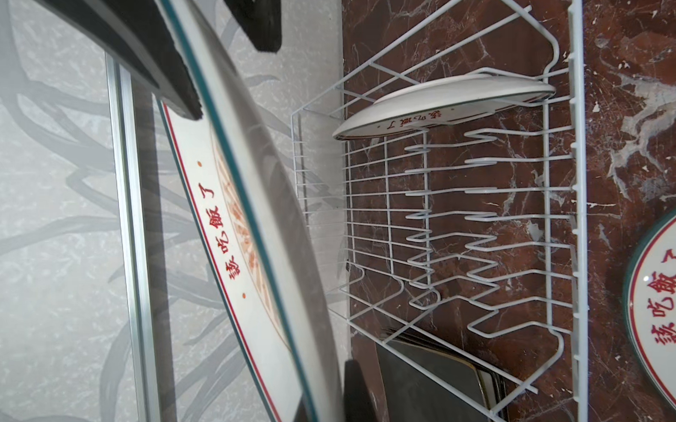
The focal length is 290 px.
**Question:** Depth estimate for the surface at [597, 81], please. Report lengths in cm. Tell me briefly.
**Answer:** Estimated at 25 centimetres.

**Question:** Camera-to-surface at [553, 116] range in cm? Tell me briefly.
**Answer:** Roughly 28 centimetres from the viewpoint.

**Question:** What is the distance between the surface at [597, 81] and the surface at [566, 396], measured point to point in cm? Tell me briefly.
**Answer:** Around 29 centimetres.

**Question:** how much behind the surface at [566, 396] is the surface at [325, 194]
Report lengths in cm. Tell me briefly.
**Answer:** About 35 centimetres.

